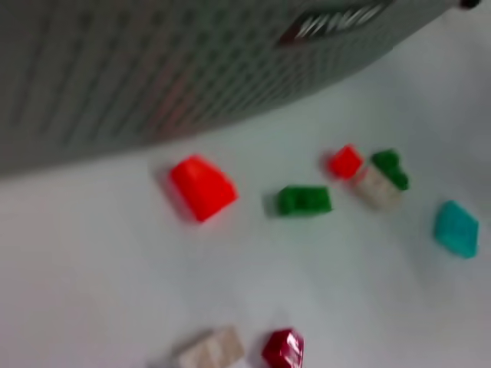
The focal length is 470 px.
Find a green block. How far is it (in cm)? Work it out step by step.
Pixel: (297, 201)
Edges: (277, 201), (330, 201)
Span in the image = 330 - 277 = 53 px
Physical span ~ 3.4 cm
Depth = focal length * physical span / span in the image = 470 * 3.4 / 53 = 30.2 cm
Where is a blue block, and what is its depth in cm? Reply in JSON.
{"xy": [456, 226], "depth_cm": 34.3}
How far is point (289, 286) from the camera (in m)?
0.265
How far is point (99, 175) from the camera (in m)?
0.229
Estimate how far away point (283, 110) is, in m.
0.308
